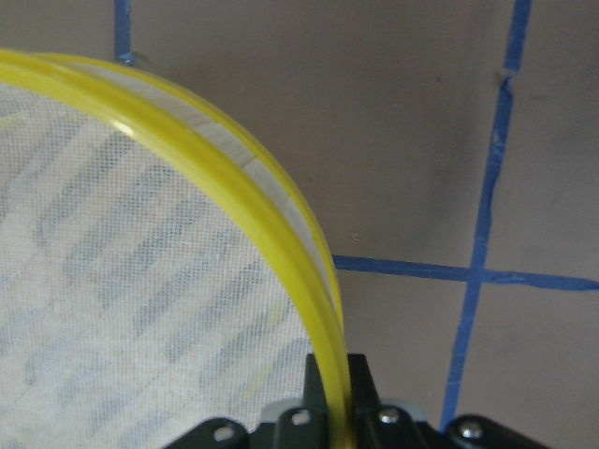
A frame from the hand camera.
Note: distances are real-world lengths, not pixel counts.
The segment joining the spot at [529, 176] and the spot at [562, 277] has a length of 3.0 inches.
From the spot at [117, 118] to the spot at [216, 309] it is 3.1 inches.
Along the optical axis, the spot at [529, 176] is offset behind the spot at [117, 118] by 7.0 inches.
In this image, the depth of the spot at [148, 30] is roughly 10.7 inches.
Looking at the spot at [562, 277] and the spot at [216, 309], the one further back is the spot at [562, 277].
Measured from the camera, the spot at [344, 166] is 11.2 inches away.
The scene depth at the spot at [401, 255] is 11.7 inches.
